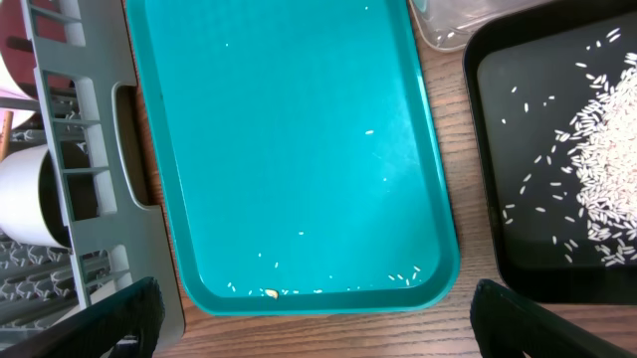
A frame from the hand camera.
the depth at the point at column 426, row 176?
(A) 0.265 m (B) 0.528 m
A
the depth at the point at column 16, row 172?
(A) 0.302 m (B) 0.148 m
A
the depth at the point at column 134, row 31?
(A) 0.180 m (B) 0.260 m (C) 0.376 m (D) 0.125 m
C
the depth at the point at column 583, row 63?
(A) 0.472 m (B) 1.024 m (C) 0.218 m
C
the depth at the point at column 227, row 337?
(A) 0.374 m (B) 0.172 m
A
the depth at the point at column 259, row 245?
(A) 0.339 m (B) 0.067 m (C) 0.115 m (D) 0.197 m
A
